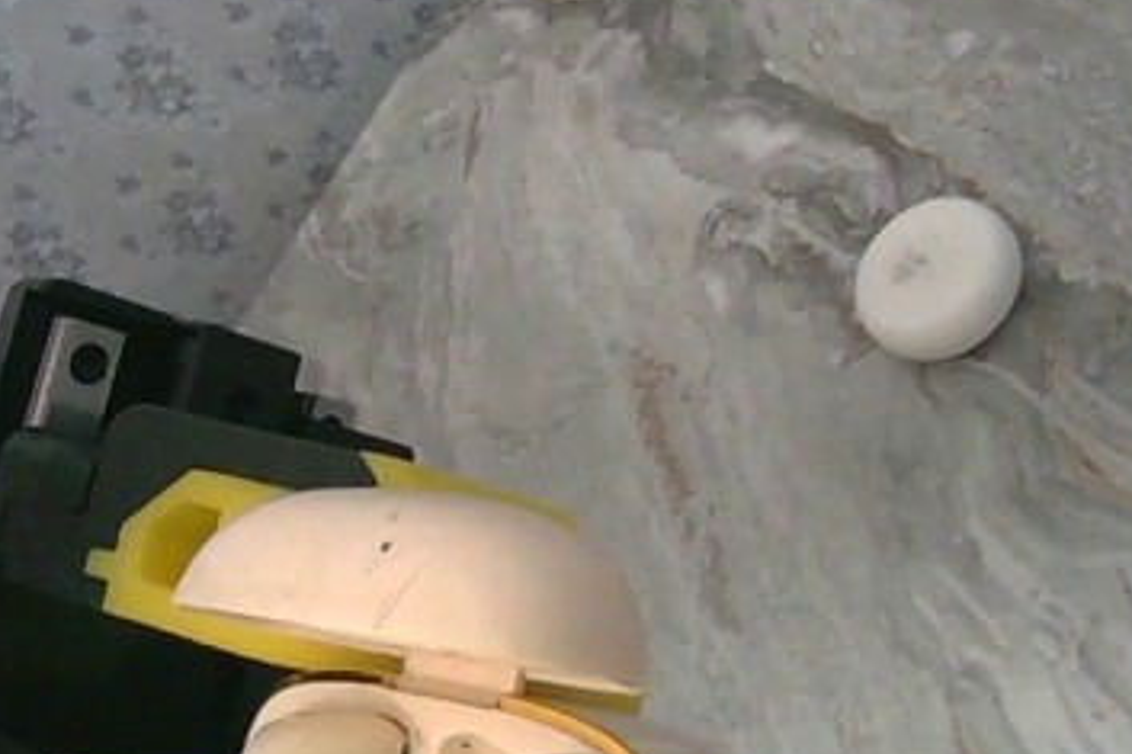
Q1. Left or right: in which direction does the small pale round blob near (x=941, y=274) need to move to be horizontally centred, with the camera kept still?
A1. left

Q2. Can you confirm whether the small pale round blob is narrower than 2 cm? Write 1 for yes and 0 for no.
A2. 0

